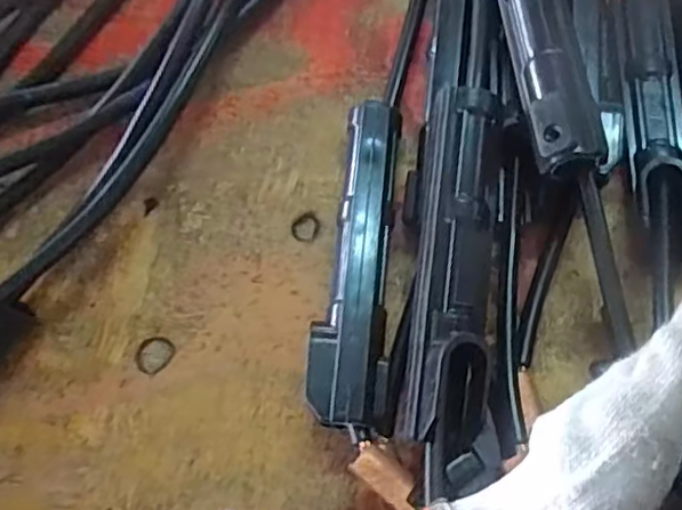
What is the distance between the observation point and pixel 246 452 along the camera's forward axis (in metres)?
0.344

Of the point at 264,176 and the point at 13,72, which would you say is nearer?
the point at 264,176

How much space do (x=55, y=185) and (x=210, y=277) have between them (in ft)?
0.321

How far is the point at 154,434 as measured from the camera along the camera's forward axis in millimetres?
357

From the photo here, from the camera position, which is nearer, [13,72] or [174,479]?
[174,479]

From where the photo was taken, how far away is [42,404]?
1.222 feet

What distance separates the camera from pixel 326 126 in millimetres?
381

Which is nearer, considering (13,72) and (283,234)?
(283,234)

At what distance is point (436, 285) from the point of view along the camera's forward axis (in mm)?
295

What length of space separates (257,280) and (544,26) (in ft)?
0.617

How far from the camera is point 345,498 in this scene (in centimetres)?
33.1

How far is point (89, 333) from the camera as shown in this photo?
0.378 metres

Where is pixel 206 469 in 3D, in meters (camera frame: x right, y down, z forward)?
(-0.059, 0.102, 0.348)

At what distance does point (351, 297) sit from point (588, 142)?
0.125 metres

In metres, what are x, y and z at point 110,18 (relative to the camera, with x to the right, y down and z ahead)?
(-0.122, -0.132, 0.424)

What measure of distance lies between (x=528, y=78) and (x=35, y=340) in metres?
0.272

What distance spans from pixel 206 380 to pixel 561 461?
0.198 m

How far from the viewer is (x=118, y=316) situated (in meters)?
0.376

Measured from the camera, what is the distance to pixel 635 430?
203mm

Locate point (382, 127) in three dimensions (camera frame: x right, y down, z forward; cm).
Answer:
(2.3, -6.2, 34.0)

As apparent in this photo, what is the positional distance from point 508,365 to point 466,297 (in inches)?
1.51
